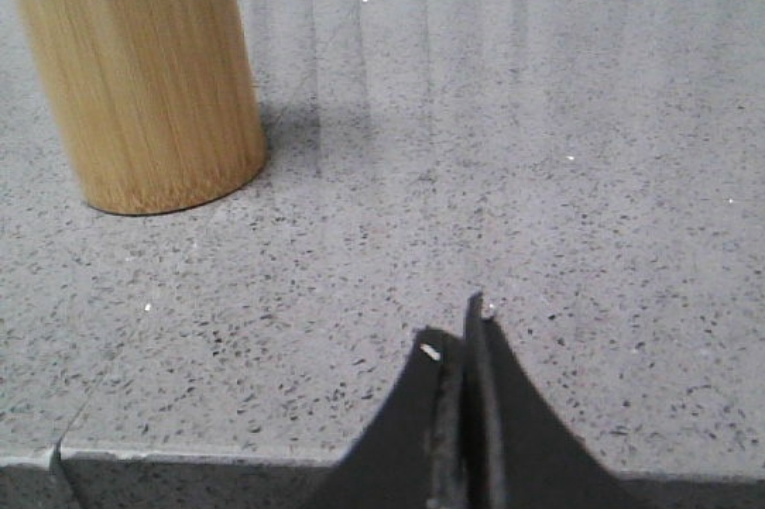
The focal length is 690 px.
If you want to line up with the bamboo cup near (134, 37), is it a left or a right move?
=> Left
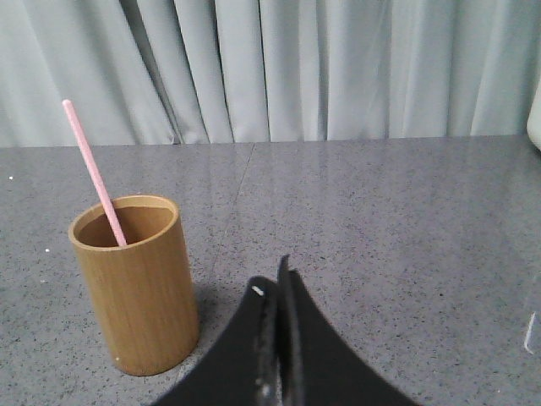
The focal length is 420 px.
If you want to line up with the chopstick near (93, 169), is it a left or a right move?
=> Left
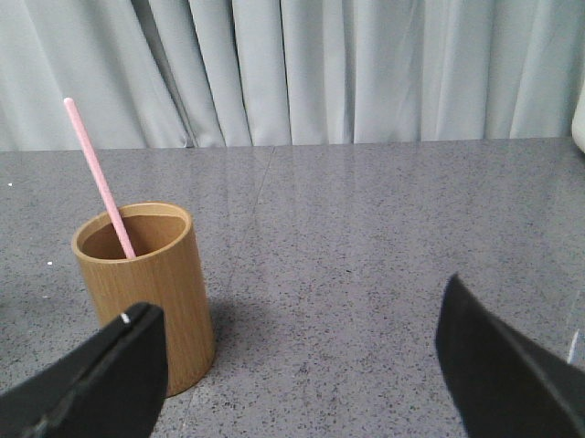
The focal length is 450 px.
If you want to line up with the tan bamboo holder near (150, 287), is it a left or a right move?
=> Left
